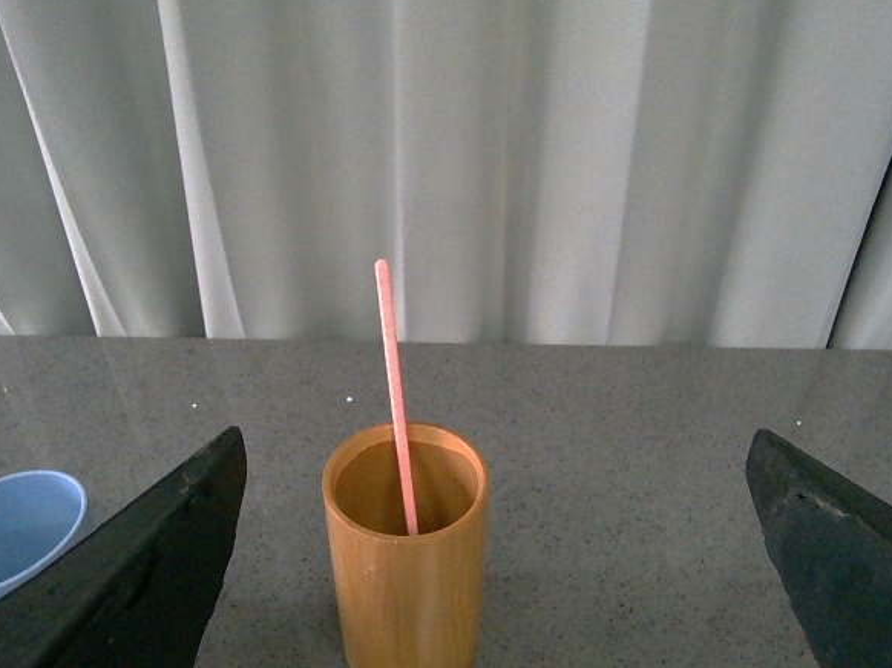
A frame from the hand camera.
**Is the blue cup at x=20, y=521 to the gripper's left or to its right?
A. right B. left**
B

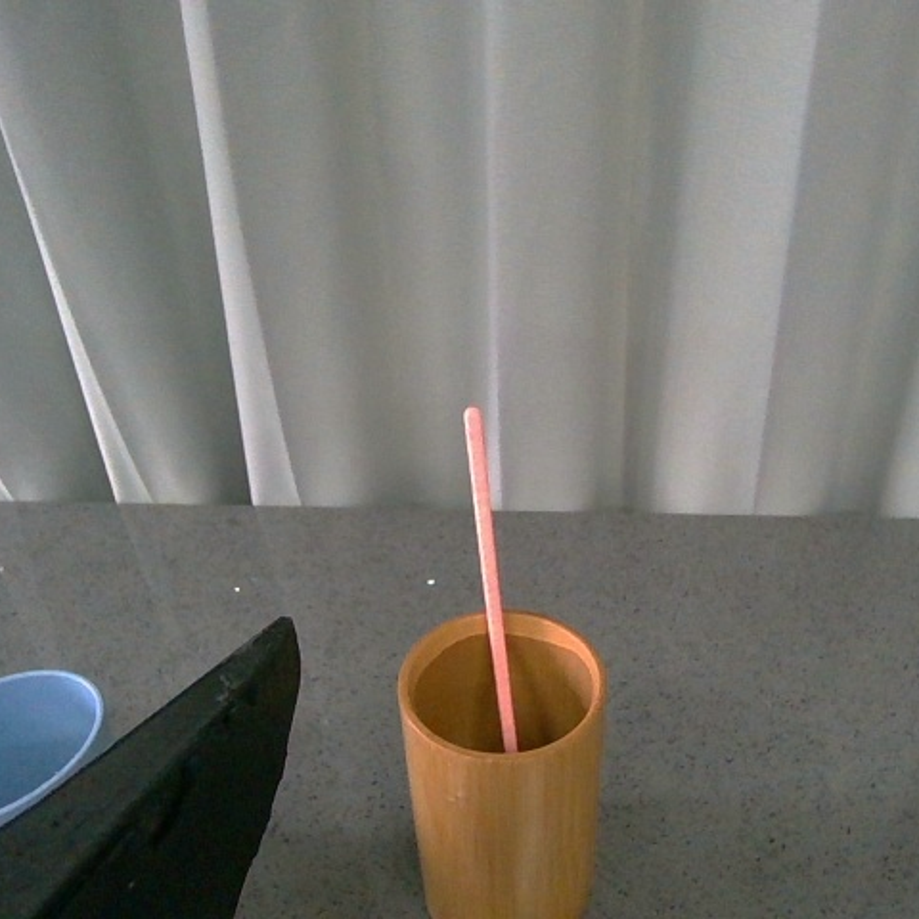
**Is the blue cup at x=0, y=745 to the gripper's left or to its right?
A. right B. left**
B

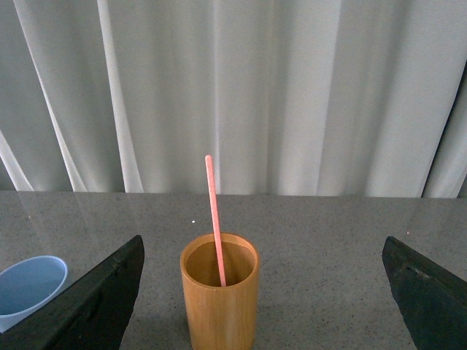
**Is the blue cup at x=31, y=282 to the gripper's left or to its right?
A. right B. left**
B

